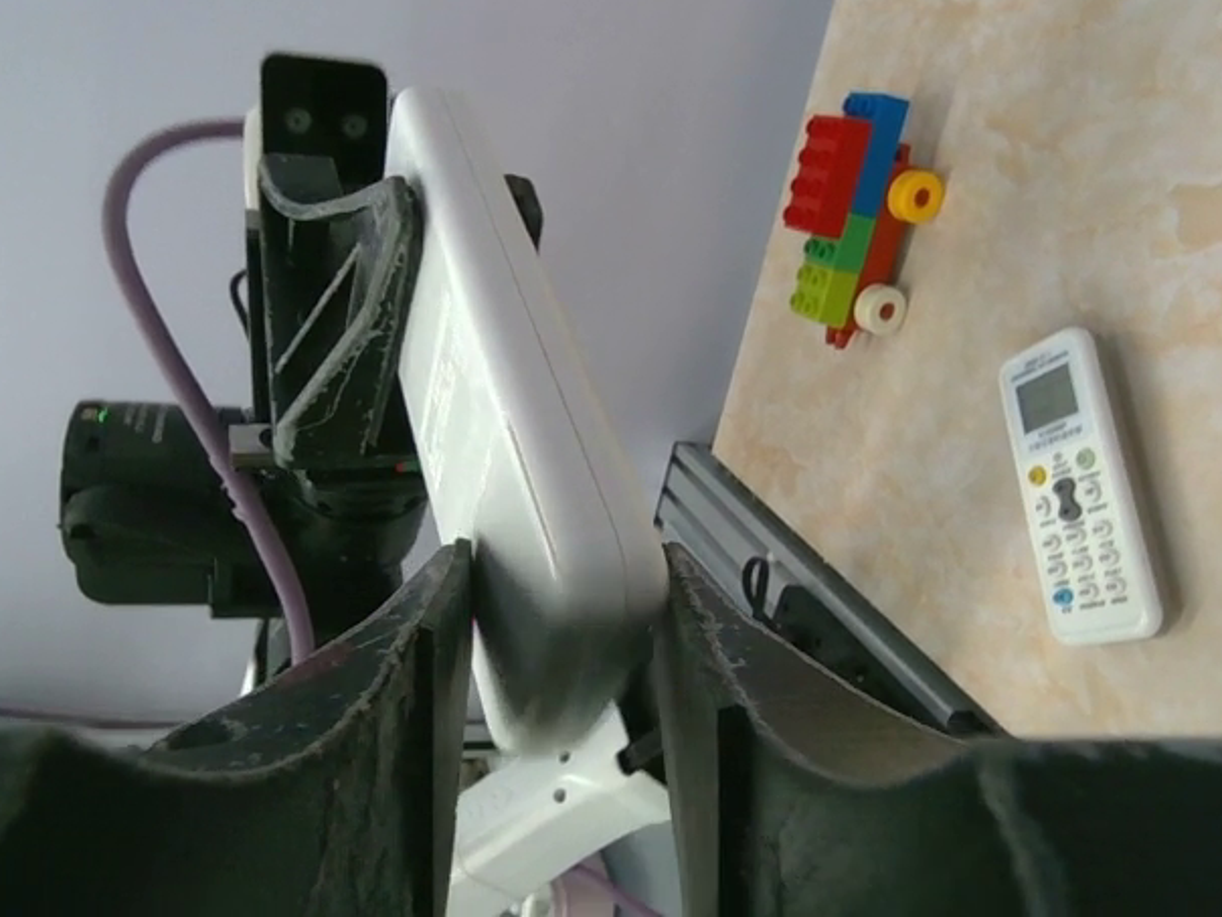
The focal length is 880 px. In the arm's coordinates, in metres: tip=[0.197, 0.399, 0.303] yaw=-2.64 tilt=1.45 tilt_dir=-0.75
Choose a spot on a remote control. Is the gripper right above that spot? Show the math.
Remote control: pixel (510, 399)
Where the gripper would land: right of the image
Error right in the image ≈ 0.025 m, ignoring height (the point only appears left of the landing spot because of the viewpoint)
Error up in the image ≈ 0.016 m
Image right, in the arm's axes = (cos(yaw), sin(yaw)) = (cos(-2.64), sin(-2.64)) = (-0.877, -0.481)
Image up, in the arm's axes = (-sin(yaw), cos(yaw)) = (0.481, -0.877)
Move = error right × image right + error up × image up = 0.025 × (-0.877, -0.481) + 0.016 × (0.481, -0.877) = (-0.014, -0.026) m
Goal = tip + move = (0.197, 0.399) + (-0.014, -0.026) = (0.183, 0.373) m
Distance to move = √((-0.014)² + (-0.026)²) = 0.030 m
Lined up (within 0.02 m)? 0.030 ≥ 0.02, so no
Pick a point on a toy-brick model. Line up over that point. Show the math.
Toy-brick model: pixel (854, 219)
Where the gripper would land: right of the image
Error right in the image ≈ -0.191 m
Error up in the image ≈ 0.251 m
Image right, in the arm's axes = (cos(yaw), sin(yaw)) = (cos(-2.64), sin(-2.64)) = (-0.877, -0.481)
Image up, in the arm's axes = (-sin(yaw), cos(yaw)) = (0.481, -0.877)
Move = error right × image right + error up × image up = -0.191 × (-0.877, -0.481) + 0.251 × (0.481, -0.877) = (0.288, -0.128) m
Goal = tip + move = (0.197, 0.399) + (0.288, -0.128) = (0.485, 0.271) m
Distance to move = √(0.288² + (-0.128)²) = 0.315 m
Already lined up (within 0.02 m)? 0.315 ≥ 0.02, so no
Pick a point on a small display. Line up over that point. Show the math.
Small display: pixel (1049, 397)
Where the gripper would land: right of the image
Error right in the image ≈ -0.113 m
Error up in the image ≈ 0.116 m
Image right, in the arm's axes = (cos(yaw), sin(yaw)) = (cos(-2.64), sin(-2.64)) = (-0.877, -0.481)
Image up, in the arm's axes = (-sin(yaw), cos(yaw)) = (0.481, -0.877)
Move = error right × image right + error up × image up = -0.113 × (-0.877, -0.481) + 0.116 × (0.481, -0.877) = (0.155, -0.047) m
Goal = tip + move = (0.197, 0.399) + (0.155, -0.047) = (0.352, 0.352) m
Distance to move = √(0.155² + (-0.047)²) = 0.162 m
Already lined up (within 0.02 m)? 0.162 ≥ 0.02, so no
